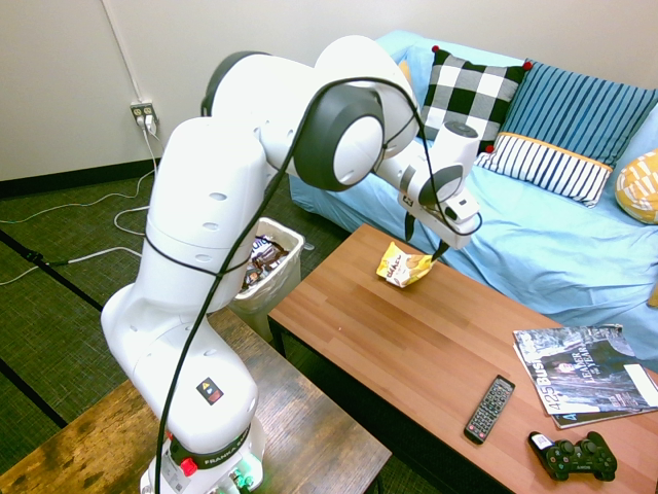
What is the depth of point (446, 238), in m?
0.884
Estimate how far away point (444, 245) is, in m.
0.911
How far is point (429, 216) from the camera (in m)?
0.902
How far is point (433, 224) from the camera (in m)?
0.902
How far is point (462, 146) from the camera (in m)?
0.729
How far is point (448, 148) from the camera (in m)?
0.726
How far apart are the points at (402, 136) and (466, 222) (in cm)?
37.1
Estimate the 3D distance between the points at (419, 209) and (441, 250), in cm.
10.9
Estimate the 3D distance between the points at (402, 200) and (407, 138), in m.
0.420
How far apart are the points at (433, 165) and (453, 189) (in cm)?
7.6
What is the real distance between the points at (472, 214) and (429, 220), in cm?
10.9
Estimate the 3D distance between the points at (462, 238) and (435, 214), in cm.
8.2
